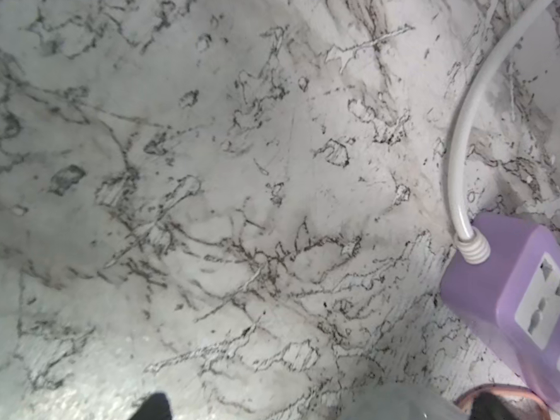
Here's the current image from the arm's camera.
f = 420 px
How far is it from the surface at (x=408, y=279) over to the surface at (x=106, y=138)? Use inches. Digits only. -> 5.2
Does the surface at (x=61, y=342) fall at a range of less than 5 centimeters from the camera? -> no
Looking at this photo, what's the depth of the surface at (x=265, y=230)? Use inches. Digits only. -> 5.9
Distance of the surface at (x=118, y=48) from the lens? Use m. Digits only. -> 0.118
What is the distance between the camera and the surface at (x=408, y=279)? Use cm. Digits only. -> 18.5
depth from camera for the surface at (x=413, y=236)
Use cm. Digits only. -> 18.2
